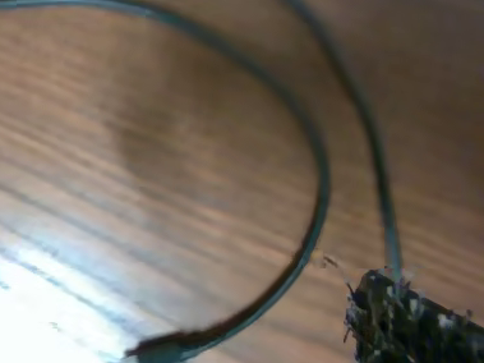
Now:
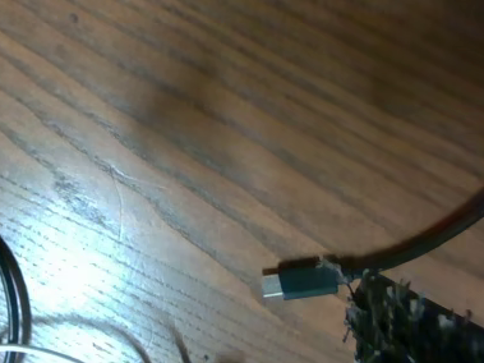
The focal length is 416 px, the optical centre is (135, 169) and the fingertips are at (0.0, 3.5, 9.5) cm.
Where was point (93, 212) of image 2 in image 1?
out of view
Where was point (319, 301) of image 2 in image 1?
out of view
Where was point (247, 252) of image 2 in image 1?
[110, 336]
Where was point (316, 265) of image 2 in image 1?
[166, 344]
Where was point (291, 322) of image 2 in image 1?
out of view
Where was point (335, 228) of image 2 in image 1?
[180, 307]
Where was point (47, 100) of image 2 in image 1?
out of view
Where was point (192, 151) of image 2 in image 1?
[50, 249]
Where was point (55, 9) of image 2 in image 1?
out of view
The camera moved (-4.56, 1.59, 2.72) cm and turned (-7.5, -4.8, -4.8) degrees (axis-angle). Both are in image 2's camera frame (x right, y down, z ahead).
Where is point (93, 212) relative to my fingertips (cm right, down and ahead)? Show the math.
Same point in image 1: out of view, so can't triangulate
Estimated depth: about 17.5 cm
Right of the camera = (x - centre x) * depth / focal length = (93 - 135) * 17.5 / 416 = -1.8 cm
Down from the camera = (y - centre y) * depth / focal length = (212 - 169) * 17.5 / 416 = 1.8 cm
Offset = (right, down, depth) - fingertips = (-1.8, 1.8, 17.5) - (0.0, 3.5, 9.5) = (-1.8, -1.7, 8.0) cm
Between the fingers? no
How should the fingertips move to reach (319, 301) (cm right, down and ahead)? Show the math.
Same point in image 1: out of view, so can't triangulate
Estimated depth: about 16.3 cm
Right of the camera = (x - centre x) * depth / focal length = (319 - 135) * 16.3 / 416 = 7.2 cm
Down from the camera = (y - centre y) * depth / focal length = (301 - 169) * 16.3 / 416 = 5.2 cm
Offset = (right, down, depth) - fingertips = (7.2, 5.2, 16.3) - (0.0, 3.5, 9.5) = (7.2, 1.7, 6.8) cm
Between the fingers? no
